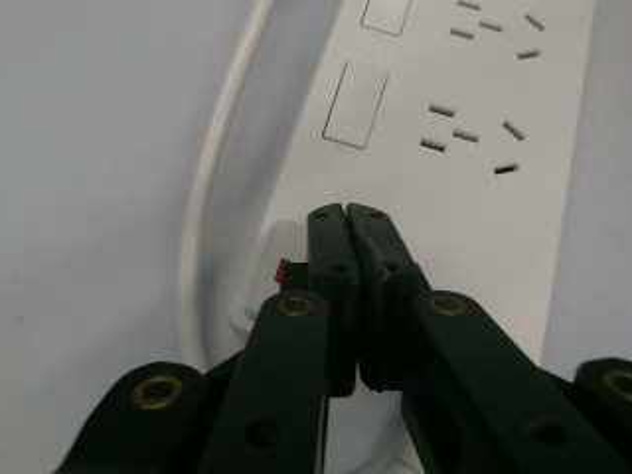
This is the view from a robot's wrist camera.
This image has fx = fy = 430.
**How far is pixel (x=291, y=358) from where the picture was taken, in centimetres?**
approx. 6.1 cm

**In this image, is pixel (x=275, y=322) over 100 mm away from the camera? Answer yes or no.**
no

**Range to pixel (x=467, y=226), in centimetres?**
approx. 12.3 cm

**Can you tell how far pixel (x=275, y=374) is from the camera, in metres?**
approx. 0.058 m

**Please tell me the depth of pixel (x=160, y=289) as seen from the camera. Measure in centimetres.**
approx. 14.0 cm

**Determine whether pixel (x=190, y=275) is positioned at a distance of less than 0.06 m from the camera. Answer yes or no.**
no

